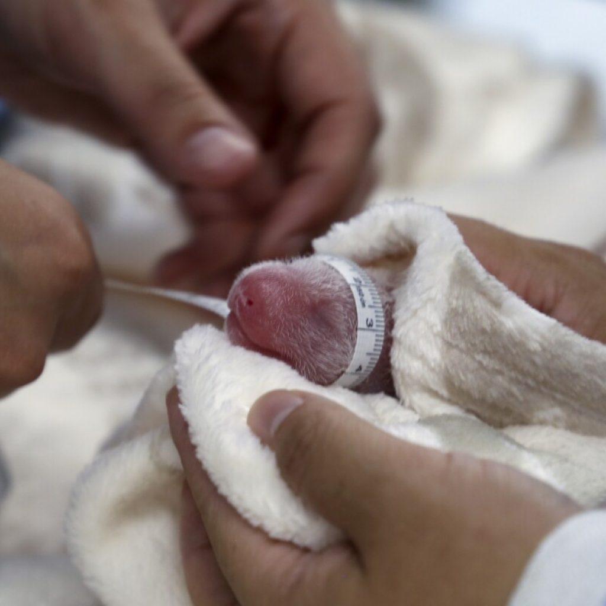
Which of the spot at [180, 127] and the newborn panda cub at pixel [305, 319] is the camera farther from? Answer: The spot at [180, 127] sits farther back.
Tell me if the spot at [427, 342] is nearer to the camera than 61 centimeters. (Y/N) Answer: Y
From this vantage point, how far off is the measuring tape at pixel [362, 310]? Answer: It's roughly 26.9 centimeters from the lens.
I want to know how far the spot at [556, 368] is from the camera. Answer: The depth is 27.0 centimeters.
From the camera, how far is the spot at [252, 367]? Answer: 25.7 centimeters or so.
